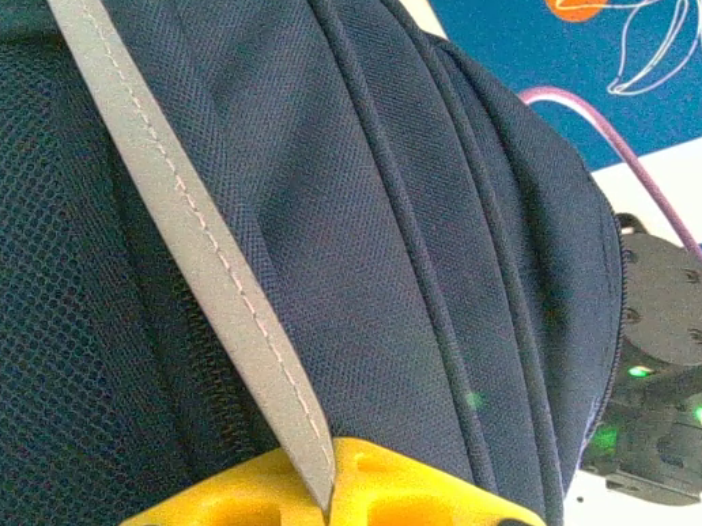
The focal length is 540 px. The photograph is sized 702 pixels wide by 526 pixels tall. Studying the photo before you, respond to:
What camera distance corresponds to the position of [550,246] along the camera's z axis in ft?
0.480

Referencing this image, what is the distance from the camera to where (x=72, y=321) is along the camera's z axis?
0.094 metres

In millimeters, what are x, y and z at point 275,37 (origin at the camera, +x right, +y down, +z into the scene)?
(-17, -50, 117)

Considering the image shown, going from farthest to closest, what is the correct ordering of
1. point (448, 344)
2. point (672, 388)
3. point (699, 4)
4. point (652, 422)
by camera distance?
point (699, 4) > point (652, 422) > point (672, 388) > point (448, 344)

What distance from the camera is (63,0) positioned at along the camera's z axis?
0.273 feet

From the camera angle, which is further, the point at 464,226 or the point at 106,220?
the point at 464,226

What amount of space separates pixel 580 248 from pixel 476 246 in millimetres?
39

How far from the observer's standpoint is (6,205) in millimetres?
98

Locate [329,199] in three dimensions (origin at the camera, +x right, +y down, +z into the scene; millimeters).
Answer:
(-4, -13, 109)

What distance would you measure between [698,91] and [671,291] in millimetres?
411

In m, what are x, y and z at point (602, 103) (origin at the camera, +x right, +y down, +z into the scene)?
(0.260, -0.165, 0.566)

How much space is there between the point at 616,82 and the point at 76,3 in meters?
0.576

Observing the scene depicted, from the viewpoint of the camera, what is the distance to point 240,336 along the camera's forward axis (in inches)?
2.88

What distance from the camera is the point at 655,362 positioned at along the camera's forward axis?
0.653 feet

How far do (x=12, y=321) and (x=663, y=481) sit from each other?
28.6 centimetres

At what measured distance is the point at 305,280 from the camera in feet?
0.333

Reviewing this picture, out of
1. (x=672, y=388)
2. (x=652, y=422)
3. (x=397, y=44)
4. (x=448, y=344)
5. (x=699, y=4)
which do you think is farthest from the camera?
(x=699, y=4)

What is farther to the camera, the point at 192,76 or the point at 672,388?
the point at 672,388

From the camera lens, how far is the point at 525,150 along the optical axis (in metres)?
0.148

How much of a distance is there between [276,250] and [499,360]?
0.061 m

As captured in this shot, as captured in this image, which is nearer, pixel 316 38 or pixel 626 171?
pixel 316 38

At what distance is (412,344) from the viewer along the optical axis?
0.359 ft

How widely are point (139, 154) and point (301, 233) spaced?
36 mm
